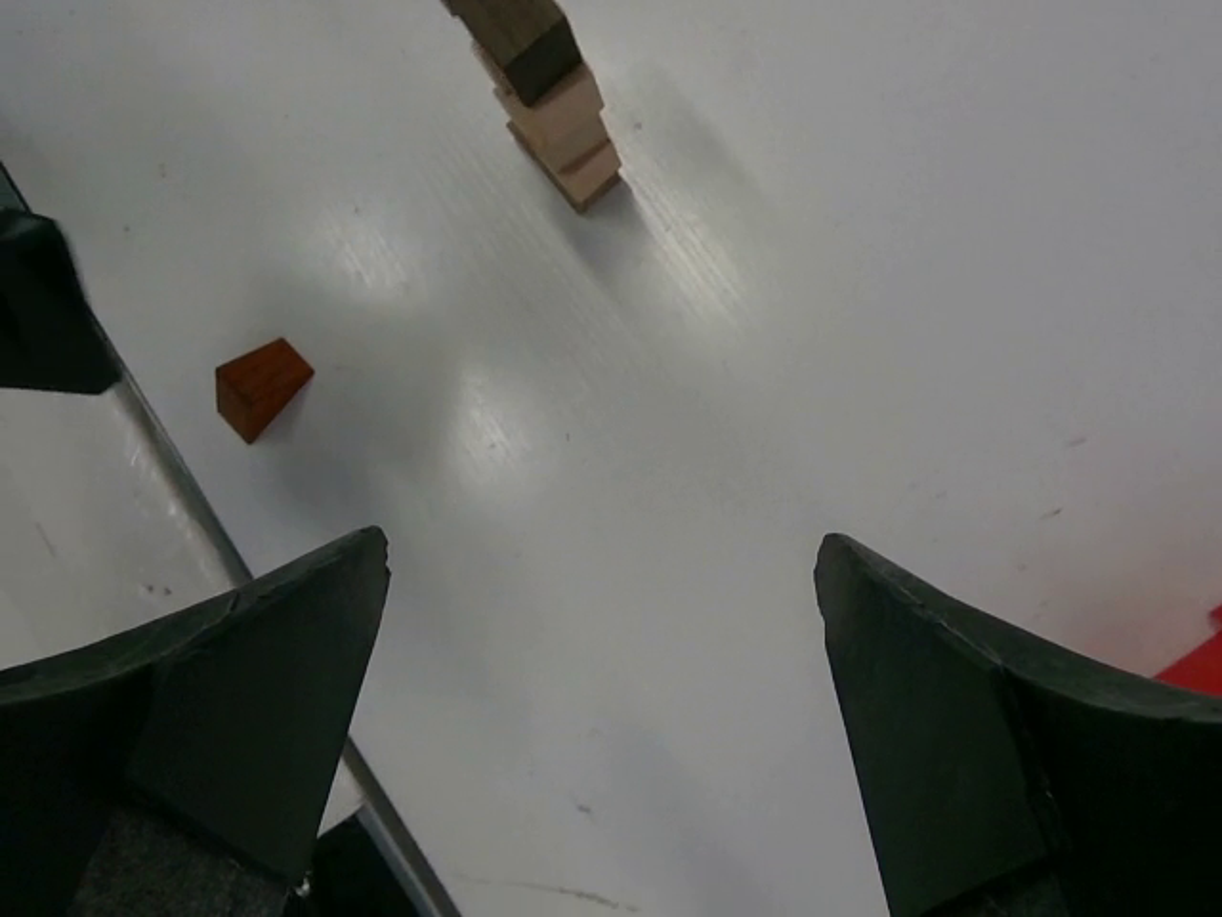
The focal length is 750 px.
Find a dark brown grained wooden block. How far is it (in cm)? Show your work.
Location: (256, 383)
Edge pixels: (224, 416), (291, 349)
Apparent span = √((291 − 224)² + (416 − 349)²) = 95 px
Physical span ≈ 5.3 cm
Depth = focal length × physical span ÷ apparent span = 750 × 5.3 ÷ 95 = 41.8 cm
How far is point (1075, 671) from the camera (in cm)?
8.1
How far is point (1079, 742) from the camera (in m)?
0.062
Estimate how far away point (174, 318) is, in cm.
43.4
